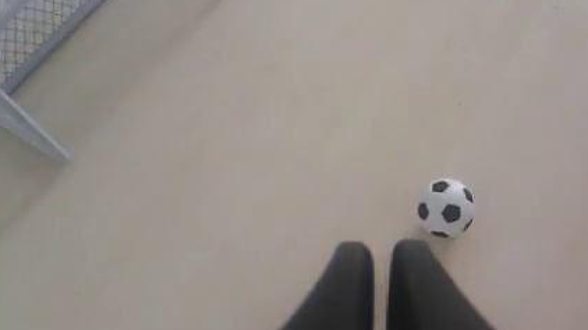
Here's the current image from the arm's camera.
Query: Tell me if the tool tip is pointed at the ball at <446, 208> with no more than 2 in of miss.
(A) No
(B) Yes
Result: (A) No
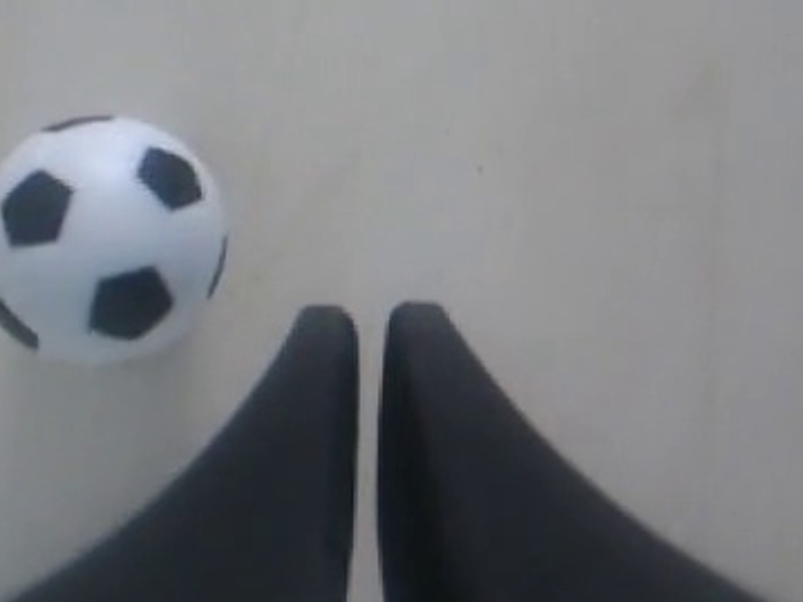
Query: Tell me if the tool tip is pointed at the ball at <97, 227> with no more than 0.8 in of miss.
(A) No
(B) Yes
Result: (A) No
